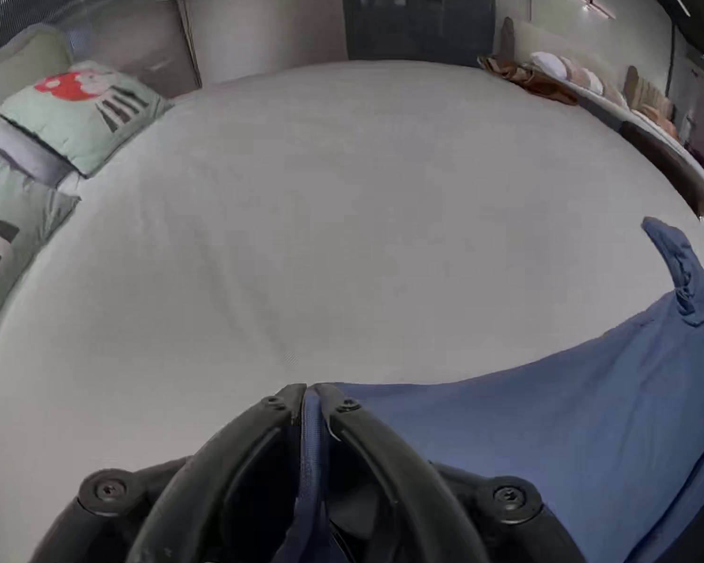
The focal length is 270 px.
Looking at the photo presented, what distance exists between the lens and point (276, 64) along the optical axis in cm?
175.3

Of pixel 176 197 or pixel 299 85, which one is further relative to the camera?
pixel 299 85

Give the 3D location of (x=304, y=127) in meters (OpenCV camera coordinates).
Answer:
(-0.063, -0.223, 0.342)

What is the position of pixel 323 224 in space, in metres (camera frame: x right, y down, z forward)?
(-0.023, -0.046, 0.211)

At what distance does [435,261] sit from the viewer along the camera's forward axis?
0.19 m

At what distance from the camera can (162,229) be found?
0.22 meters

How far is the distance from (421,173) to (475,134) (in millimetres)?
159

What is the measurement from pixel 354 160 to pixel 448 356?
0.724 ft

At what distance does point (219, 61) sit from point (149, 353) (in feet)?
8.57

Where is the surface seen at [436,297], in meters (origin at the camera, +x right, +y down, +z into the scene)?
(0.055, 0.011, 0.168)

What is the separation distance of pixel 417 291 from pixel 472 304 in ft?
0.12

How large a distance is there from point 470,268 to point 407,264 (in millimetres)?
47

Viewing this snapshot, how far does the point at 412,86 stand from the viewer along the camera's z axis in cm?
48.8

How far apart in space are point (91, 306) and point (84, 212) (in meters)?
0.25

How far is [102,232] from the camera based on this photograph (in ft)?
0.75

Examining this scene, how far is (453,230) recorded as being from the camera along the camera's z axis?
0.20 m

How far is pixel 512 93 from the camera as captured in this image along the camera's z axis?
0.55m

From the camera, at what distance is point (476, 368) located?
13.9 centimetres

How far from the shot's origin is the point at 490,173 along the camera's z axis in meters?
0.26

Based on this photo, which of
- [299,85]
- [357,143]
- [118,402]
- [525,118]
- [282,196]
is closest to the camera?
[118,402]

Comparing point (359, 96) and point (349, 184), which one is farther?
point (359, 96)

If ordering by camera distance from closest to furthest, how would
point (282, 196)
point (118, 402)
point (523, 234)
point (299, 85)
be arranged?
1. point (118, 402)
2. point (523, 234)
3. point (282, 196)
4. point (299, 85)

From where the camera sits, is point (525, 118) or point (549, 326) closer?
point (549, 326)
